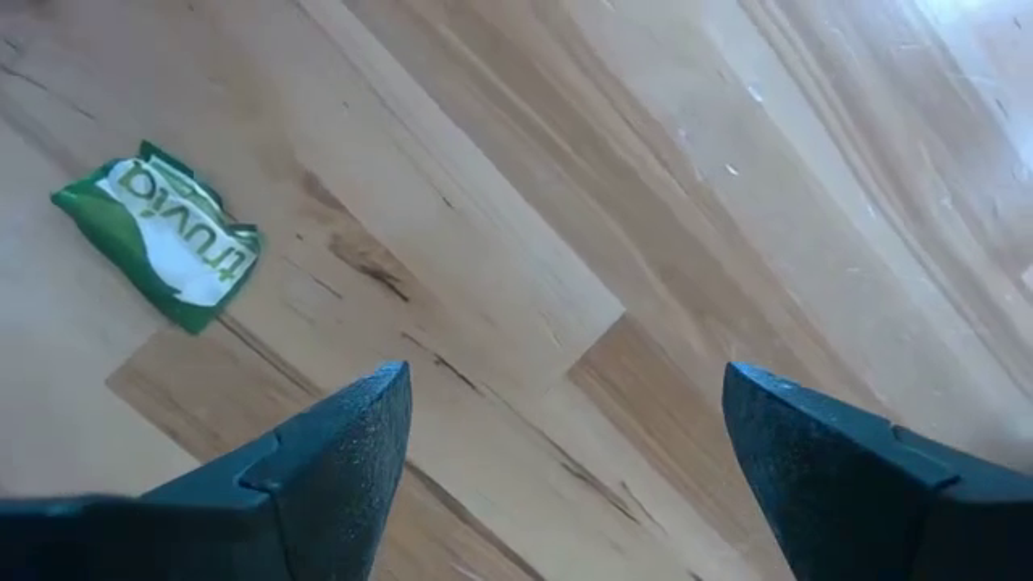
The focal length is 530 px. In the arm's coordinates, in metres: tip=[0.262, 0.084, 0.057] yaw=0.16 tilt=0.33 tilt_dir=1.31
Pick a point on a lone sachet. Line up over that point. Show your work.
Lone sachet: at (162, 234)
Going straight down, the gripper lands at: (526, 335)
Offset right in the picture ≈ -0.108 m
Offset up in the picture ≈ 0.033 m
Picture right, in the arm's axes = (cos(yaw), sin(yaw)) = (cos(0.16), sin(0.16)) = (0.987, 0.159)
Picture up, in the arm's axes = (-sin(yaw), cos(yaw)) = (-0.159, 0.987)
Move = offset right * picture right + offset up * picture up = -0.108 * (0.987, 0.159) + 0.033 * (-0.159, 0.987) = (-0.112, 0.015) m
Target = tip + move = (0.262, 0.084) + (-0.112, 0.015) = (0.150, 0.099) m
Length of the move = sqrt((-0.112)^2 + 0.015^2) = 0.113 m
Already lined up (within 0.02 m)? 0.113 >= 0.02, so no
